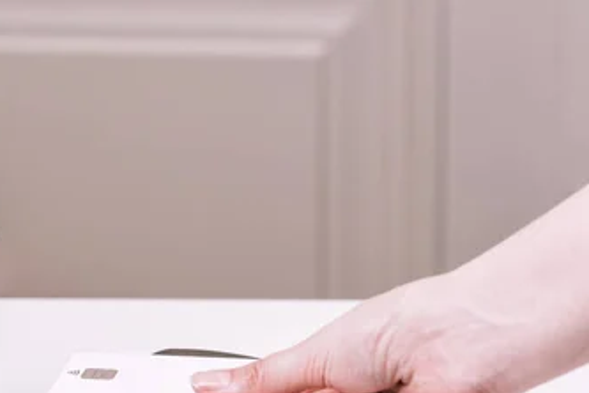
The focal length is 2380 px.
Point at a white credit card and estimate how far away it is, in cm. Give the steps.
Location: (135, 381)
Edges: (52, 386), (250, 360)
Apparent size = √((250 - 52)² + (386 - 360)²) = 200 px
Physical size ≈ 7.8 cm
Depth = focal length · physical size / apparent size = 2380 · 7.8 / 200 = 92.8 cm
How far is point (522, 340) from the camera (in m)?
0.872
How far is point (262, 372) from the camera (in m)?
0.914
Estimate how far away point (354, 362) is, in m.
0.906
